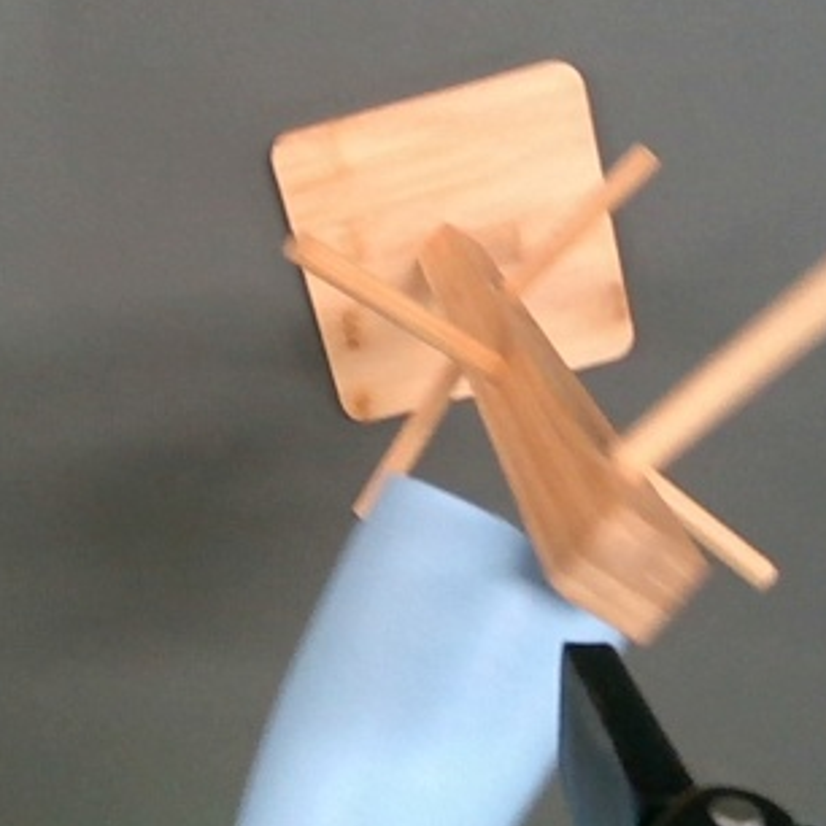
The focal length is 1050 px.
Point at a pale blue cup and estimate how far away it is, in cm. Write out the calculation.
Position in the image: (411, 738)
Opposite edges: (292, 661), (535, 796)
Span in the image = √((535 − 292)² + (796 − 661)²) = 278 px
Real span ≈ 7.0 cm
Depth = focal length × real span ÷ span in the image = 1050 × 7.0 ÷ 278 = 26.4 cm
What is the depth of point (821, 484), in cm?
59.0
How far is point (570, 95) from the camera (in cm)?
52.3
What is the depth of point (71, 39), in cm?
52.9
